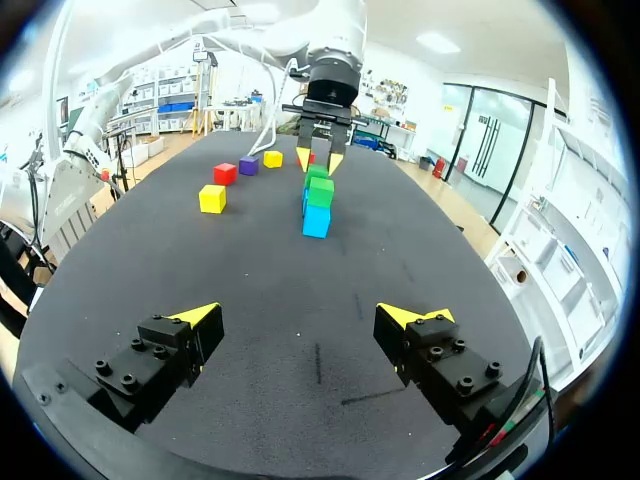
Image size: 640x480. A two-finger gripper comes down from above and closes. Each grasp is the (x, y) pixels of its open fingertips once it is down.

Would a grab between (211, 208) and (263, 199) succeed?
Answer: No

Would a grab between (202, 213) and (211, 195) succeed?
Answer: Yes

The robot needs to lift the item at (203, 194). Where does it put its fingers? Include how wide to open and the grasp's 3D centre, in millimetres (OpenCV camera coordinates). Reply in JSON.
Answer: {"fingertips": [[197, 202], [230, 205]], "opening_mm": 53, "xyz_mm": [-133, -41, 281]}

